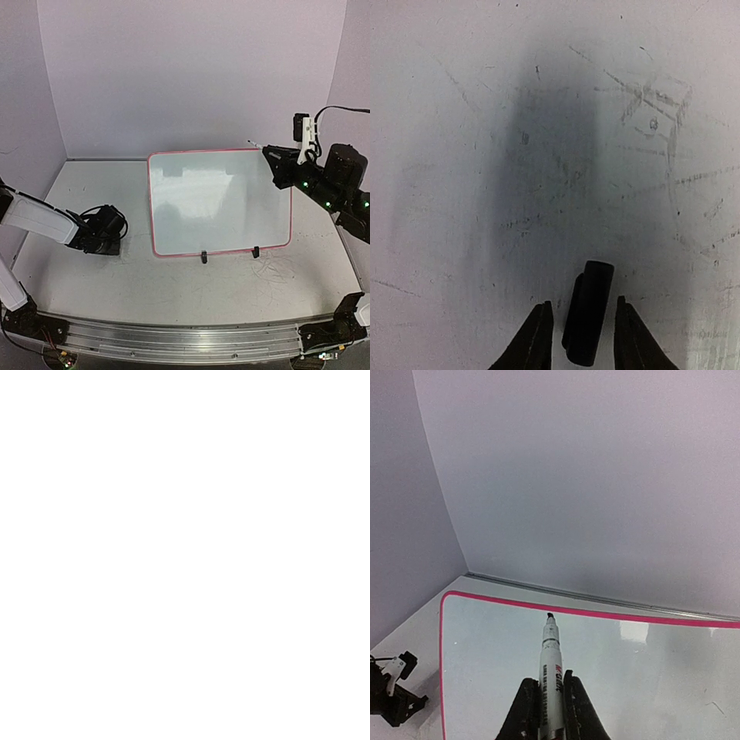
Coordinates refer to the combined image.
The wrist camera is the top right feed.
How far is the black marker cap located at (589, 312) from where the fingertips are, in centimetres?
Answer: 0.1 cm
